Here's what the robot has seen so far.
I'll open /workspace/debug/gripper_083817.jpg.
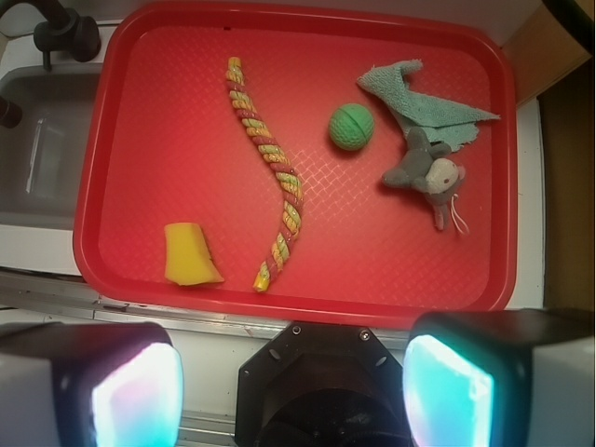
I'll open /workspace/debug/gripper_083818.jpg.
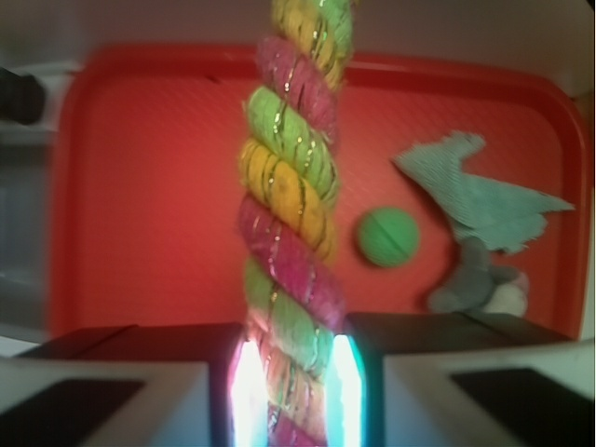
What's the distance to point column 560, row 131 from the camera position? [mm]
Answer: About 217 mm
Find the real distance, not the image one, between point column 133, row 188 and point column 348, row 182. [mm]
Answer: About 159 mm
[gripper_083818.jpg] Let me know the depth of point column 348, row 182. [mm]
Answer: About 221 mm
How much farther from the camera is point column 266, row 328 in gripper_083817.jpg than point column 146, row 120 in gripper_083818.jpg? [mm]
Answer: 58 mm
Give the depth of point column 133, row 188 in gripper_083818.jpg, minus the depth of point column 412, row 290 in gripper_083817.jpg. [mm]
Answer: -52 mm
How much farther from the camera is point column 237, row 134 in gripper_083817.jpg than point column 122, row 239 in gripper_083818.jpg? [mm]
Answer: 67 mm
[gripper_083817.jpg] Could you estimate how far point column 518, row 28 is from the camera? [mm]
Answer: About 275 mm
